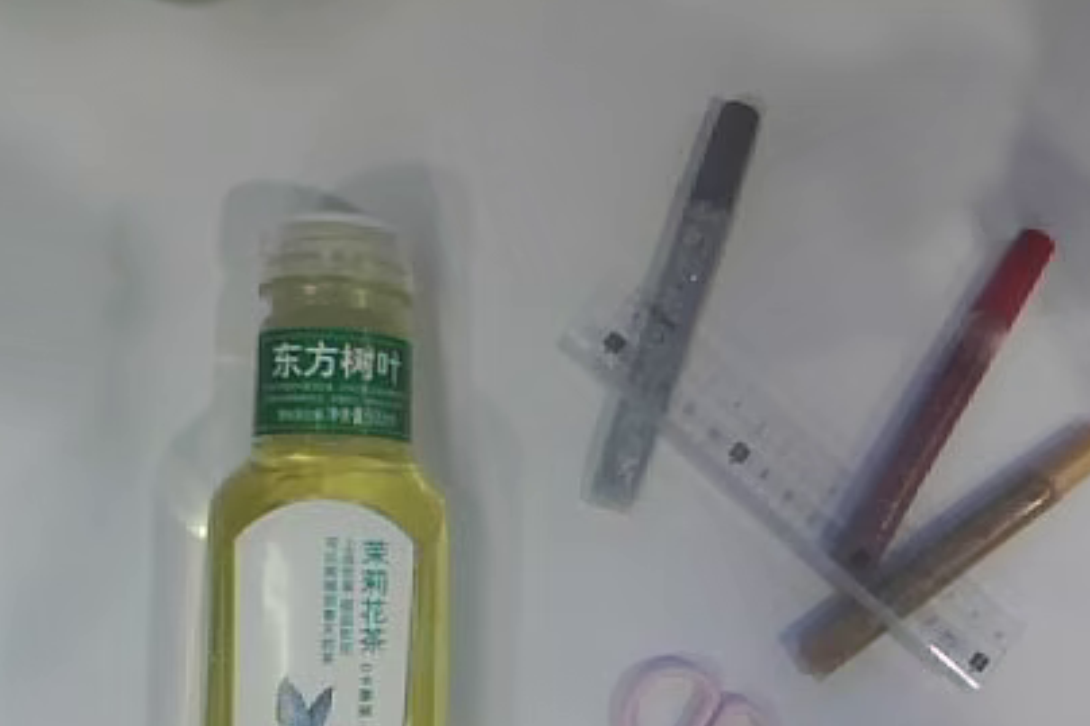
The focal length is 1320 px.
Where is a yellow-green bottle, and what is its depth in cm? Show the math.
Position in the image: (330, 524)
Edges: (212, 611), (446, 617)
Size in pixels = sqrt((446 - 212)**2 + (617 - 611)**2) = 234 px
Real size ~ 5.9 cm
Distance = focal length * real size / size in pixels = 1320 * 5.9 / 234 = 33.3 cm
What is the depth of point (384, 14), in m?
0.395
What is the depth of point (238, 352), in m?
0.384
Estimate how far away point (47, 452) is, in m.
0.373
